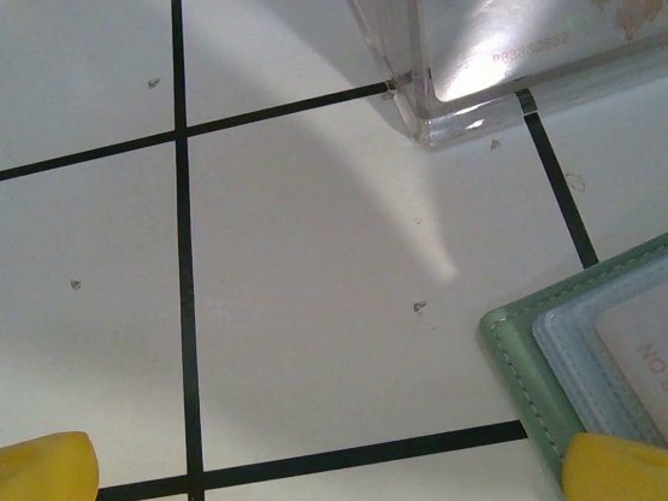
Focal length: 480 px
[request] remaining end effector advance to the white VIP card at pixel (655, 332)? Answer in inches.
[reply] Around 0.5 in
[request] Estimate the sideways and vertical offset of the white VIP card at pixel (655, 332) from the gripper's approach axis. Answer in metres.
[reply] 0.066 m right, 0.021 m up
